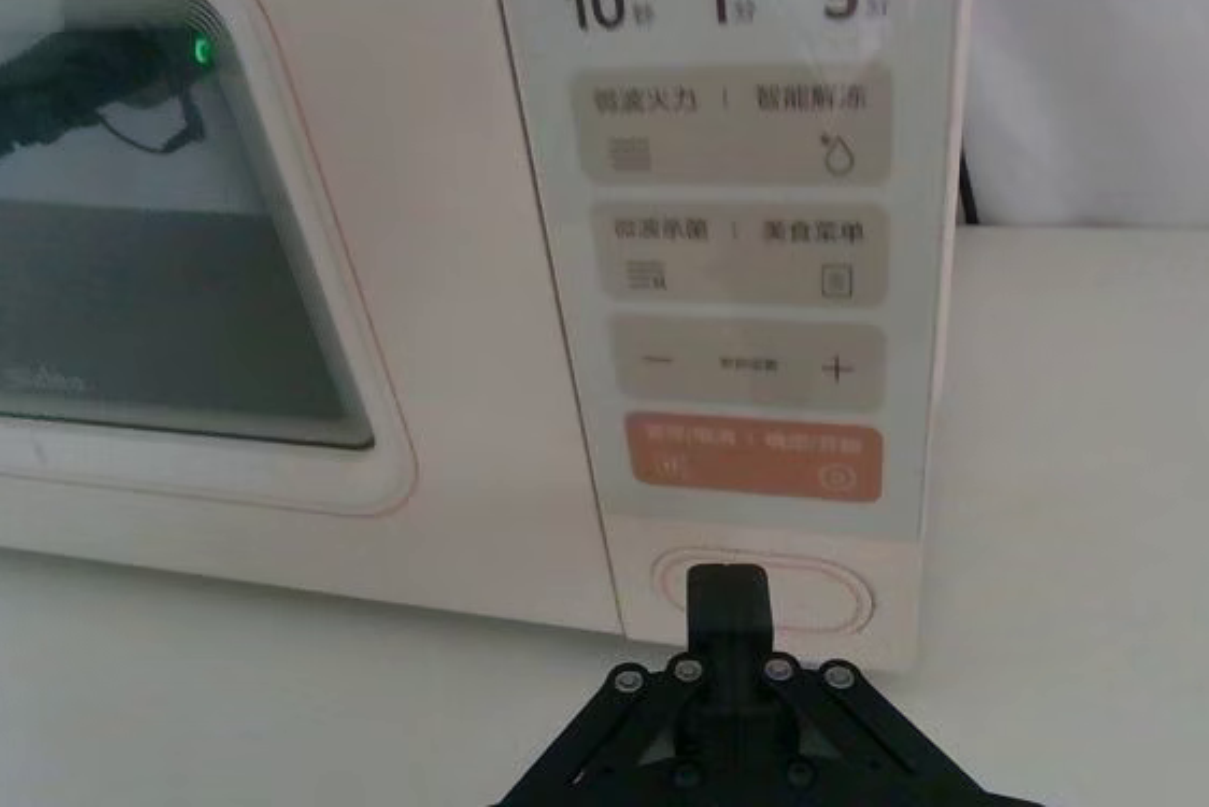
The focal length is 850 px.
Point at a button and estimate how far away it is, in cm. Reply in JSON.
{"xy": [676, 360], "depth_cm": 18.4}
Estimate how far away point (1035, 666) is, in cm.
24.2
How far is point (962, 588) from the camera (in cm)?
26.6
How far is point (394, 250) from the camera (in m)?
0.187
